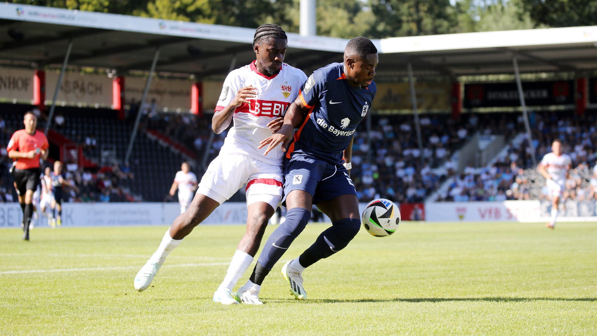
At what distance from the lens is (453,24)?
63.8 meters

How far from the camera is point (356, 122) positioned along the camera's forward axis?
581 cm

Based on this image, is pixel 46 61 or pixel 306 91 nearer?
pixel 306 91

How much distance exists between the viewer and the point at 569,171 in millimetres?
30953

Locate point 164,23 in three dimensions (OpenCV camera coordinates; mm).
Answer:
(-5360, -5810, 28062)

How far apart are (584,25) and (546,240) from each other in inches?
1480

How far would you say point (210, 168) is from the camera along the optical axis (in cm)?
558

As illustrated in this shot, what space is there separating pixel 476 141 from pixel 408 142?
3.71m

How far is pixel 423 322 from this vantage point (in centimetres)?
439

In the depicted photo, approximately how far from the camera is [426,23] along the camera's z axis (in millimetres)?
61719

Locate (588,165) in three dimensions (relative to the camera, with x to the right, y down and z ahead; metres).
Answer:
(13.62, -0.14, 32.88)

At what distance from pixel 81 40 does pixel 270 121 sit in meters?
28.0

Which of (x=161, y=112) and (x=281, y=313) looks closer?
(x=281, y=313)

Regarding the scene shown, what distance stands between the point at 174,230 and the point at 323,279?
2170mm

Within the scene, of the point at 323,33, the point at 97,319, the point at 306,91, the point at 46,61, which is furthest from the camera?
the point at 323,33

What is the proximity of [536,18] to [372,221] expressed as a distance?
44.7 metres

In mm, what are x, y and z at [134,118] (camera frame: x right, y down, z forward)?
(-8399, -2549, 35781)

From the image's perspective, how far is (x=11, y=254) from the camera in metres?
10.2

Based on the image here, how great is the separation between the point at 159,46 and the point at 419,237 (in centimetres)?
1964

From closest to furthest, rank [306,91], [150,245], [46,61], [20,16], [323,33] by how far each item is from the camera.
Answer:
[306,91]
[150,245]
[20,16]
[46,61]
[323,33]

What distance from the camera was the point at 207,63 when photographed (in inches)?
1512

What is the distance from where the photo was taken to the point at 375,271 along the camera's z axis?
8.18m

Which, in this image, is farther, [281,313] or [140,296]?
[140,296]
